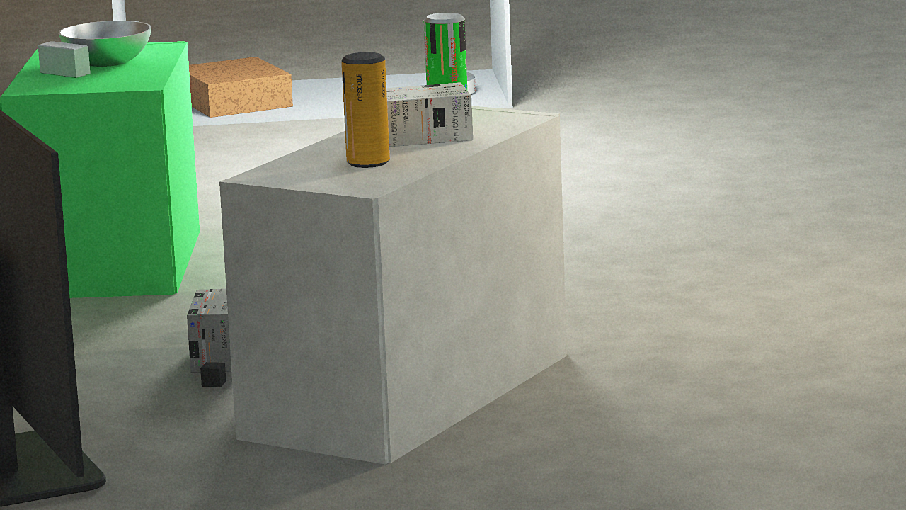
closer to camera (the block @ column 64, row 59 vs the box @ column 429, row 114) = the box
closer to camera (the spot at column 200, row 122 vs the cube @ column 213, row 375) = the cube @ column 213, row 375
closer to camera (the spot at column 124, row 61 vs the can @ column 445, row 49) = the can @ column 445, row 49
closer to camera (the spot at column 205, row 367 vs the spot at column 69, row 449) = the spot at column 69, row 449
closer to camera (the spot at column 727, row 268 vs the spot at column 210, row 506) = the spot at column 210, row 506
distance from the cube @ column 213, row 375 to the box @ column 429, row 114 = 0.46 metres
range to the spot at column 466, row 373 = 3.49 metres
